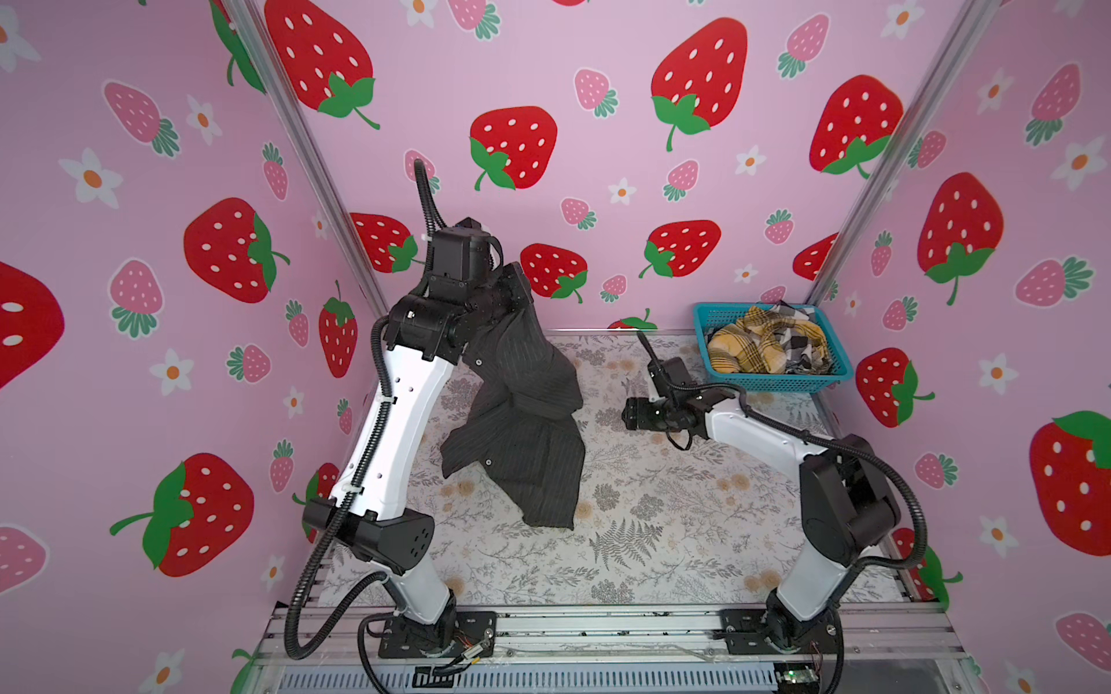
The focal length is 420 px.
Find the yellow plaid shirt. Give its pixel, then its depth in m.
(777, 338), 1.085 m
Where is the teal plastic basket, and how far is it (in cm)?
(708, 316), 117.3 cm
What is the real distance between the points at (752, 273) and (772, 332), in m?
0.168
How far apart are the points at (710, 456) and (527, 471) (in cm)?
42.6
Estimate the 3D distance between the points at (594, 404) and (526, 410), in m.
0.183
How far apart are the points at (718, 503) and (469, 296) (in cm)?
69.4
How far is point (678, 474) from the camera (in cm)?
95.5
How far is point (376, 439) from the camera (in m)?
0.429
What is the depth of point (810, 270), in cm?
111.0
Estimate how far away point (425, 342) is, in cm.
45.2
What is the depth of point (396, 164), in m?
0.902
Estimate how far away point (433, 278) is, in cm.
49.9
